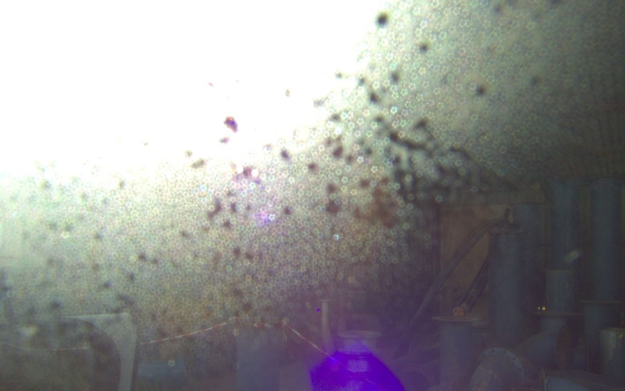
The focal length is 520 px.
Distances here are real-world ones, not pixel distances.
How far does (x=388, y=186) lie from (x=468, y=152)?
14.8 feet

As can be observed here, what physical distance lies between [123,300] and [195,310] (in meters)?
1.06

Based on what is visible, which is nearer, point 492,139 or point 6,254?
point 6,254

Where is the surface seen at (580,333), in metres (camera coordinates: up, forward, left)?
(-1.66, 6.54, -3.35)

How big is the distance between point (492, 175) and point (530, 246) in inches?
402

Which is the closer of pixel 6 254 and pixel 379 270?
pixel 6 254

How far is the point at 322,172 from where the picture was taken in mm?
17486

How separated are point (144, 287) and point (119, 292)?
16.4 inches

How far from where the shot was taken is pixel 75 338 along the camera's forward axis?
7693mm

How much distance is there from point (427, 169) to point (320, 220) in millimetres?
6265

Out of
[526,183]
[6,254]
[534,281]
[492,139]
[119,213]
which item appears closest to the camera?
[534,281]

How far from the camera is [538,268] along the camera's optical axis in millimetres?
6855

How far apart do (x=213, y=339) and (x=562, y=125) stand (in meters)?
9.75

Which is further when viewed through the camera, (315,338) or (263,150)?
(263,150)

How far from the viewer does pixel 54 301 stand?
7.89m

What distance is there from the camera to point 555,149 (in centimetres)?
1410

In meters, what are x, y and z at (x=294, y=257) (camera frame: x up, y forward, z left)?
(-2.10, 18.23, 0.66)

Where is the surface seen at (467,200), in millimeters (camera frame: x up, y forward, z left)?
(-170, 18226, -5305)

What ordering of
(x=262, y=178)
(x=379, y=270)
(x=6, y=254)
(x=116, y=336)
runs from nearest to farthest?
(x=116, y=336) → (x=6, y=254) → (x=379, y=270) → (x=262, y=178)

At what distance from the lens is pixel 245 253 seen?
16396 mm

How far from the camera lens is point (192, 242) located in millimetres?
14471

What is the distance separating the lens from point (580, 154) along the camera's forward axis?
547 inches

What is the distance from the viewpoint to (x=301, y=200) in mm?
21612
